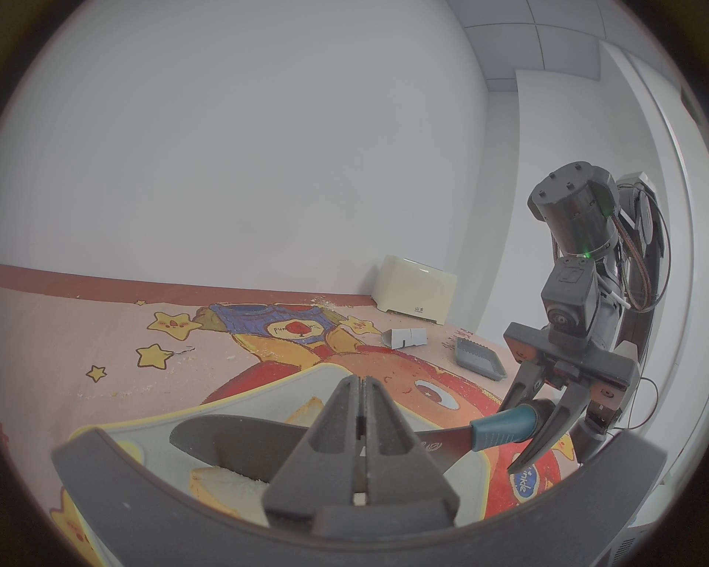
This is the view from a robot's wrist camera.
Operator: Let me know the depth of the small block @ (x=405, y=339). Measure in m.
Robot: 0.326 meters
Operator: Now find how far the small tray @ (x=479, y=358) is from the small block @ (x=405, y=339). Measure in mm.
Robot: 192 millimeters
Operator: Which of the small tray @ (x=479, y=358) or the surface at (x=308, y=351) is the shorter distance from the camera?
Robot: the surface at (x=308, y=351)
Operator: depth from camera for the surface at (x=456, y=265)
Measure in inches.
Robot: 47.8 inches
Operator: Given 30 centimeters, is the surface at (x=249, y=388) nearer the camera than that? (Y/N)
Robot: Y
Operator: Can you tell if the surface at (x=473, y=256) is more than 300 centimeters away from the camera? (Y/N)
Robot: N
